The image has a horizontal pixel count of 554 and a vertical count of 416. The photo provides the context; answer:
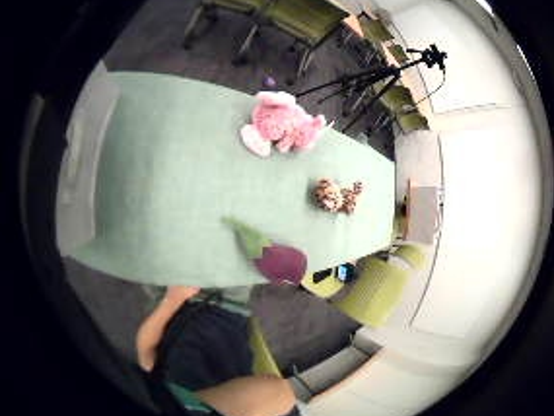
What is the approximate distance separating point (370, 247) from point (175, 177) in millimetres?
749

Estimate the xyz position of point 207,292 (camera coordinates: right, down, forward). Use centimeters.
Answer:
(-26.3, 32.0, 47.6)

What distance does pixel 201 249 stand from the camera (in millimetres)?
275

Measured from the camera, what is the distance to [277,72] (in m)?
1.024

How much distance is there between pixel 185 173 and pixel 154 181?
63 mm

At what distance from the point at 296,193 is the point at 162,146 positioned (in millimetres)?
318

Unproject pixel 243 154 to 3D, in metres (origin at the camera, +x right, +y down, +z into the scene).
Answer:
(-0.072, -0.114, 0.299)

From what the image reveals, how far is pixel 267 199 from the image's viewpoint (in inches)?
13.21

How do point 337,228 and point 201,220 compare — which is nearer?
point 201,220

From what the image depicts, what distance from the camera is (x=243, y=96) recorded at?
0.280m

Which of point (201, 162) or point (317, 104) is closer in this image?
point (201, 162)

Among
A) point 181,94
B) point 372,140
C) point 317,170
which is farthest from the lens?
point 372,140

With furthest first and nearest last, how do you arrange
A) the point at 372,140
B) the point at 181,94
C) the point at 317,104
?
the point at 372,140
the point at 317,104
the point at 181,94

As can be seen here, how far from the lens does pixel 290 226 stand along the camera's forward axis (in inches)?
14.58

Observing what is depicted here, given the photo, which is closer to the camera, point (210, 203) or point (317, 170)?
point (210, 203)

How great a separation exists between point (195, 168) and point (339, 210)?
413mm

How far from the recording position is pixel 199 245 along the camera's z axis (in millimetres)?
273

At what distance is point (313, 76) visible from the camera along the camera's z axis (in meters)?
1.193

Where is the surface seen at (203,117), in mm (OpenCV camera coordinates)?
(-153, -182, 247)

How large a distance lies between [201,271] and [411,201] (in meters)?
1.351

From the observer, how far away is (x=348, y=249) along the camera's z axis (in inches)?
19.83

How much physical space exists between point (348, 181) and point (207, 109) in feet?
1.546

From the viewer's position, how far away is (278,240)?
35.8cm
